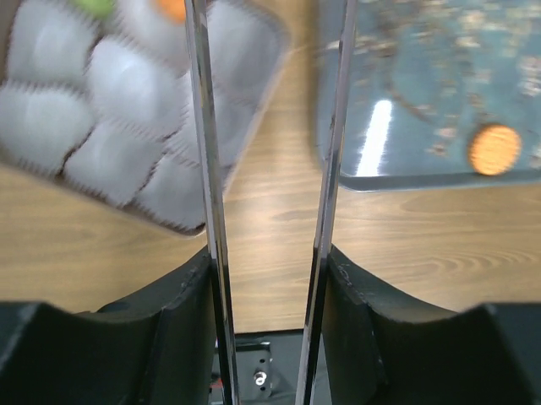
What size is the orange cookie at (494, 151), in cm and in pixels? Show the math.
Actual size ≈ 4.9 cm
Edges: (486, 175), (503, 125)
Size in pixels = √((503 − 486)² + (175 − 125)²) = 53 px
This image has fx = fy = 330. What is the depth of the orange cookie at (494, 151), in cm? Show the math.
Distance from the camera = focal length × actual size ÷ size in pixels = 330 × 4.9 ÷ 53 = 30.5 cm
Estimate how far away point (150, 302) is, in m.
0.079
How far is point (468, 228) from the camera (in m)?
0.360
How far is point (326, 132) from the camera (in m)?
0.301
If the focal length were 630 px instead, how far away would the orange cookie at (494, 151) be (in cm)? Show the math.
Distance from the camera = focal length × actual size ÷ size in pixels = 630 × 4.9 ÷ 53 = 58.2 cm
